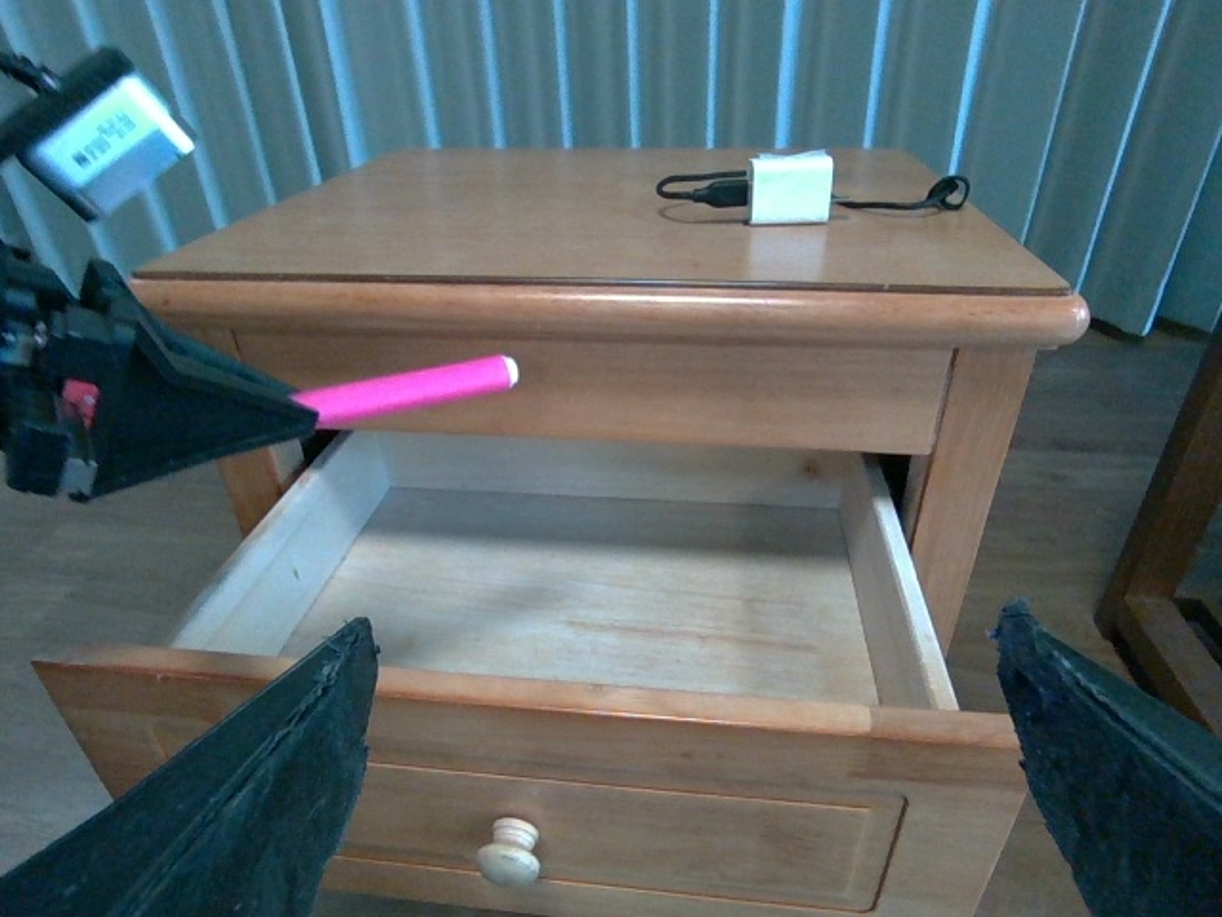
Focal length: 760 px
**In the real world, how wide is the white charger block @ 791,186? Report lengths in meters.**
0.048 meters

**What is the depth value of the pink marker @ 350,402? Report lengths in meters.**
0.278 meters

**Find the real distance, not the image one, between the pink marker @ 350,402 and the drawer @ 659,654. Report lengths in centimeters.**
23.6 centimeters

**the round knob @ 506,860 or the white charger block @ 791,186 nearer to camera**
The round knob

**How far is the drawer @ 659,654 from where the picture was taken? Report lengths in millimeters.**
432 millimeters

